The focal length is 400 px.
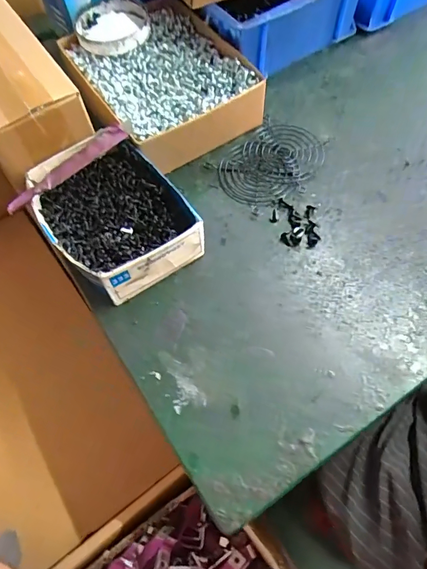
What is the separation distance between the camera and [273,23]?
448 millimetres

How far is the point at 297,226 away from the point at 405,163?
149mm

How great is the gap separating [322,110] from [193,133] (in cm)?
16.8

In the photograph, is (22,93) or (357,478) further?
(357,478)

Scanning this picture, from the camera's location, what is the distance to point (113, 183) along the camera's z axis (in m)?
0.40

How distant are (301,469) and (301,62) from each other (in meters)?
0.49

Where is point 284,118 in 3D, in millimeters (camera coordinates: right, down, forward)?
(83, -195, 475)

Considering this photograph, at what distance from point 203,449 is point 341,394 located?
0.12 m

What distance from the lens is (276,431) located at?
0.32 metres

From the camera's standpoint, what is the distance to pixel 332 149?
45.1 centimetres

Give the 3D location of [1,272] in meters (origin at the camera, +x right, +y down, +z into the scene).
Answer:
(-0.323, -0.019, 0.599)

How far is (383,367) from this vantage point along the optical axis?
1.110 feet

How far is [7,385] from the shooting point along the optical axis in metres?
0.55

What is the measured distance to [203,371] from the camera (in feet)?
1.12

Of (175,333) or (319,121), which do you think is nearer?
(175,333)

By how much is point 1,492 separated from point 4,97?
46.7 centimetres

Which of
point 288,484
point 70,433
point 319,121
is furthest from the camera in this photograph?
point 70,433

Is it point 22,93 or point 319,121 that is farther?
point 319,121

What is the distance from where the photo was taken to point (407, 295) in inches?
14.47

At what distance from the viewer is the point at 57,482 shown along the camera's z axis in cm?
50.8

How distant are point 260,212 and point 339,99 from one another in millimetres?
199

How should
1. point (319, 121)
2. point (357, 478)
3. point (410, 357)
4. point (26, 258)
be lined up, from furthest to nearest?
point (26, 258) > point (319, 121) > point (357, 478) > point (410, 357)

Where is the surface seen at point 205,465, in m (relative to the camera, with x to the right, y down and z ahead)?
(-0.006, 0.140, 0.306)
